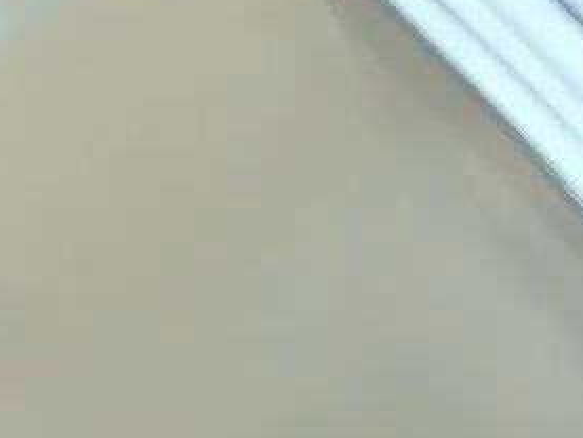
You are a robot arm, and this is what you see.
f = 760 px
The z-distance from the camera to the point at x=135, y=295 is 0.39 m.
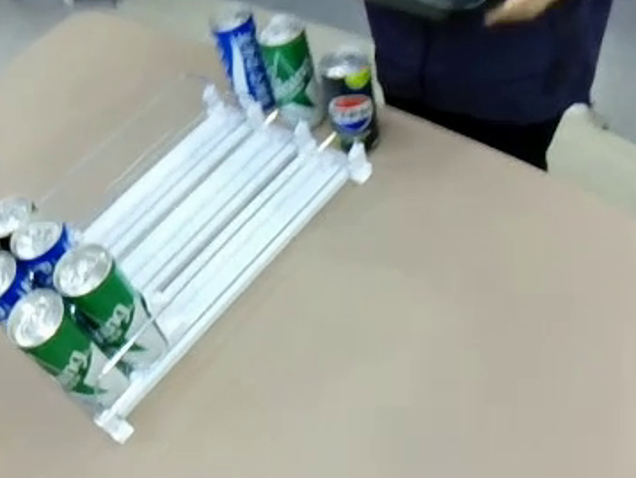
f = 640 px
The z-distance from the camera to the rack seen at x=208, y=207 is 0.69 m.
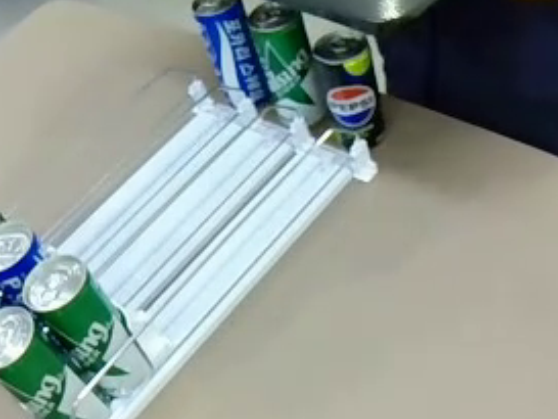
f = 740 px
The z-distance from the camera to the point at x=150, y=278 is 0.68 m.
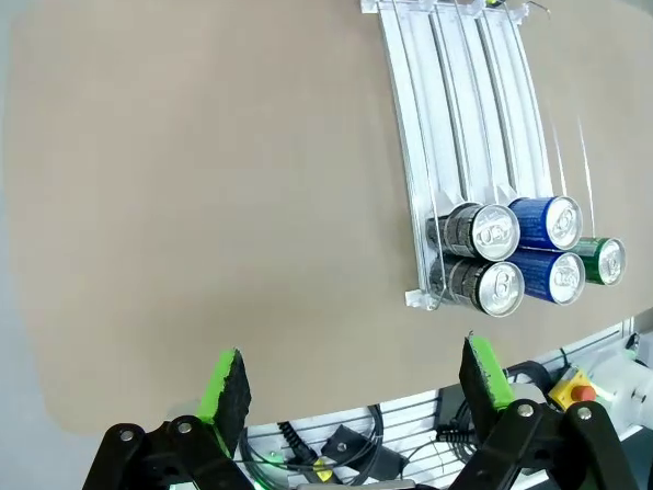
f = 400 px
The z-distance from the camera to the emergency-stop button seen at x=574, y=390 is 0.61 m.
